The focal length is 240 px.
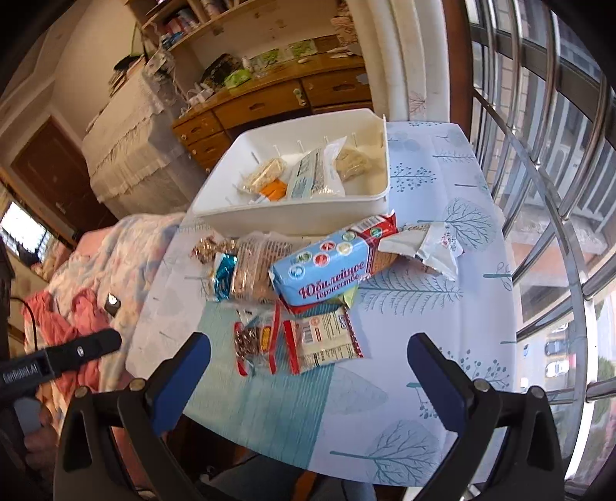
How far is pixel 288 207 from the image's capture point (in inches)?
11.86

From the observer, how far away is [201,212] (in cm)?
35.0

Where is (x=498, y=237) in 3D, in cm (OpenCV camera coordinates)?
(28.0, -4.1, 26.1)

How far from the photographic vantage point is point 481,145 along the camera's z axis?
1.718ft

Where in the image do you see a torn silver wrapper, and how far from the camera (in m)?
(431, 246), 0.222 m

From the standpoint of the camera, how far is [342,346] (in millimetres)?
256

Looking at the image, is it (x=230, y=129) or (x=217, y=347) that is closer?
(x=217, y=347)

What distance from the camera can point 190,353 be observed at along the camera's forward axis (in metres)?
0.087

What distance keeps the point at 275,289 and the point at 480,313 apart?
0.825 feet

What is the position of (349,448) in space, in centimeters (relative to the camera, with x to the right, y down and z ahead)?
(4.6, 20.8, 20.5)

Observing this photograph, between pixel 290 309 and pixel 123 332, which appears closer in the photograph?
pixel 290 309

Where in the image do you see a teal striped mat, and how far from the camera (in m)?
(239,404), 0.269 m

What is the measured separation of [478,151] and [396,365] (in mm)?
725

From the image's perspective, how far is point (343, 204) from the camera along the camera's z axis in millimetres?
273

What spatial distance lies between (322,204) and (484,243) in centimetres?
23.8

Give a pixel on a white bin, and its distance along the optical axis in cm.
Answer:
(292, 219), 32.7 cm

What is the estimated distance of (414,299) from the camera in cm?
26.9

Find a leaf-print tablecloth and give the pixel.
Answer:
(442, 308)

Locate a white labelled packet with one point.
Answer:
(323, 340)

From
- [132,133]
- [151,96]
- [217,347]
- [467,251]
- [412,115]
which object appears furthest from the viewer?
[132,133]

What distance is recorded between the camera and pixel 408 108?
42.2cm

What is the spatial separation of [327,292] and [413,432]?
0.196m

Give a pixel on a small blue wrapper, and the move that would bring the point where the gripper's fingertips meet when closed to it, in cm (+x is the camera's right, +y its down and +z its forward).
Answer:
(223, 278), offset (-13.2, -1.7, 21.6)
